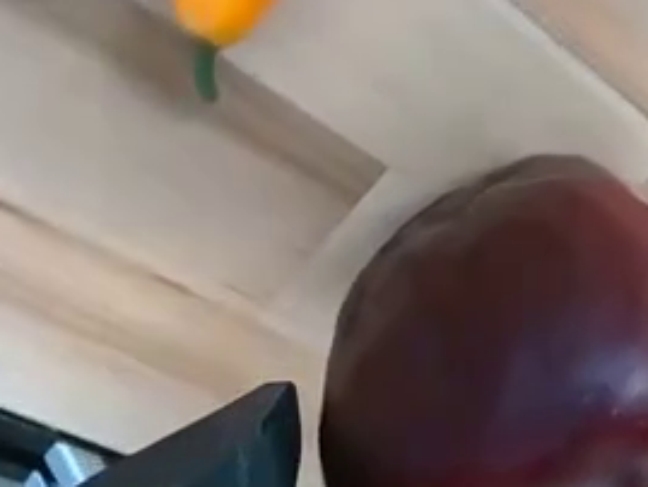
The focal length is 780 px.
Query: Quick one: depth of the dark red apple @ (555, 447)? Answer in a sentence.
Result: The distance from the camera to the dark red apple @ (555, 447) comes out to 3.4 inches.
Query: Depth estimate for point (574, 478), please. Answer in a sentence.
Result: Seen from the camera, point (574, 478) lies at a depth of 3.4 inches.
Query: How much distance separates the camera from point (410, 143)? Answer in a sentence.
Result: Point (410, 143) sits 5.3 inches from the camera.
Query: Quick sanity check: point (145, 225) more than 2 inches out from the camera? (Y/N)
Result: Y
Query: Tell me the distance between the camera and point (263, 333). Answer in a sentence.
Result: The distance from the camera to point (263, 333) comes out to 6.3 inches.
